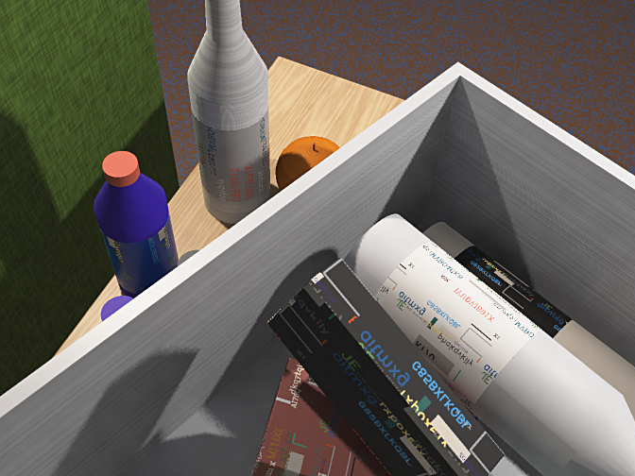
The box near (381, 380) has a depth from the camera of 49.9 cm.
Ranking pixel (589, 63) and pixel (147, 214) by depth, the farther comes out as pixel (589, 63).
Between the bottle near (134, 225) and pixel (56, 349), the one closer to the camera is the bottle near (134, 225).
Relative to the camera, pixel (261, 134) sits at a depth of 74.4 cm.
